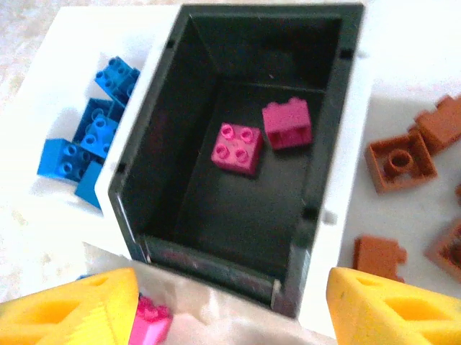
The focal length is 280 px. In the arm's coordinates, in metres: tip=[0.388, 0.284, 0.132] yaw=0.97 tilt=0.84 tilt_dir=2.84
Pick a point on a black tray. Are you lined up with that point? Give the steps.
Black tray: pixel (324, 144)
Where the gripper would land if lowered straight down: (272, 279)
Gap right in the image ≈ 0.035 m
Gap up in the image ≈ 0.064 m
Image right, in the arm's axes = (cos(yaw), sin(yaw)) = (cos(0.97), sin(0.97)) = (0.565, 0.825)
Image up, in the arm's axes = (-sin(yaw), cos(yaw)) = (-0.825, 0.565)
Move = gap right × image right + gap up × image up = 0.035 × (0.565, 0.825) + 0.064 × (-0.825, 0.565) = (-0.033, 0.065) m
Target = tip + move = (0.388, 0.284) + (-0.033, 0.065) = (0.355, 0.349) m
Length of the move = √((-0.033)² + 0.065²) = 0.073 m
Lined up (within 0.02 m)? 0.073 ≥ 0.02, so no
